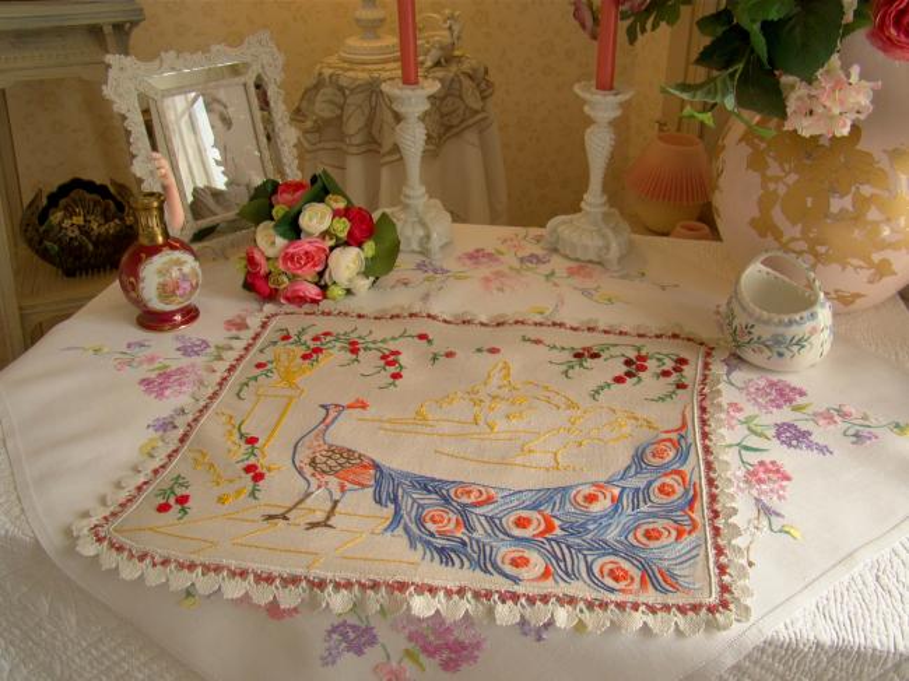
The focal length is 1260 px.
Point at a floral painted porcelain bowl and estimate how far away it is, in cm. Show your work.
Position in the image: (778, 316)
Edges: (753, 260), (802, 368)
Size in the image = √((802 − 753)² + (368 − 260)²) = 119 px
Real size ≈ 10.5 cm
Distance from the camera = focal length × real size ÷ size in the image = 1260 × 10.5 ÷ 119 = 111.2 cm
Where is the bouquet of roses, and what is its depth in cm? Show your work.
Position in the image: (313, 242)
Edges: (239, 214), (397, 252)
Size in the image = √((397 − 239)² + (252 − 214)²) = 163 px
Real size ≈ 16.1 cm
Distance from the camera = focal length × real size ÷ size in the image = 1260 × 16.1 ÷ 163 = 124.5 cm
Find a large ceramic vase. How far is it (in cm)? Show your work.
Position in the image: (828, 192)
Edges: (792, 253), (898, 63)
Size in the image = √((898 − 792)² + (253 − 63)²) = 218 px
Real size ≈ 20.0 cm
Distance from the camera = focal length × real size ÷ size in the image = 1260 × 20.0 ÷ 218 = 115.6 cm
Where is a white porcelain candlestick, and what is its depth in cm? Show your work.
Position in the image: (595, 206)
Edges: (588, 259), (602, 90)
Size in the image = √((602 − 588)² + (259 − 90)²) = 170 px
Real size ≈ 17.9 cm
Distance from the camera = focal length × real size ÷ size in the image = 1260 × 17.9 ÷ 170 = 132.7 cm
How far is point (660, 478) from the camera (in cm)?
100.0
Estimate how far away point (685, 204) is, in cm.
170.5
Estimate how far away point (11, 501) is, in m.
1.006
